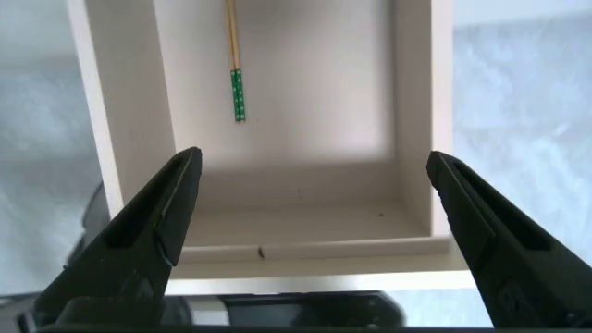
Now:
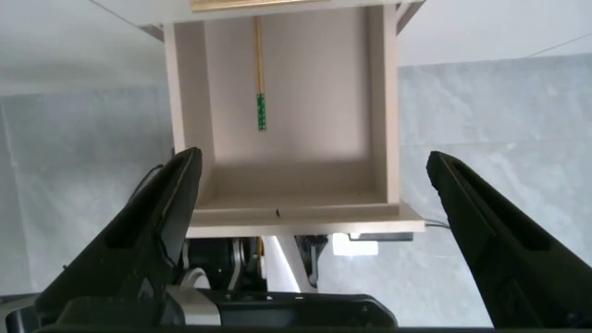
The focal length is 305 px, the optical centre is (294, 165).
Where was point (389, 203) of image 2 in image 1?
[434, 236]
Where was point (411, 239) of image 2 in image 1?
hidden
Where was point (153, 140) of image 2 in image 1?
hidden
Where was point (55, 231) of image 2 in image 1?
[15, 242]
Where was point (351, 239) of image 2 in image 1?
hidden
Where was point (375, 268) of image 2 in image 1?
hidden
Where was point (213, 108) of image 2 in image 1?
[170, 92]
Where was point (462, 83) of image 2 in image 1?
[502, 51]
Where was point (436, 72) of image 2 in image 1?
[467, 37]
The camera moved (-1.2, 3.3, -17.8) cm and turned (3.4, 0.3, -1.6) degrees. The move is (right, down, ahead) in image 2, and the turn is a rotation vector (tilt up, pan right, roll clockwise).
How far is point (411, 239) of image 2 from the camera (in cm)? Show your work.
In image 1: hidden, so can't triangulate
Depth ≈ 96.1 cm
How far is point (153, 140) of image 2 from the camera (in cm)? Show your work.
In image 1: hidden, so can't triangulate
Depth ≈ 102.4 cm
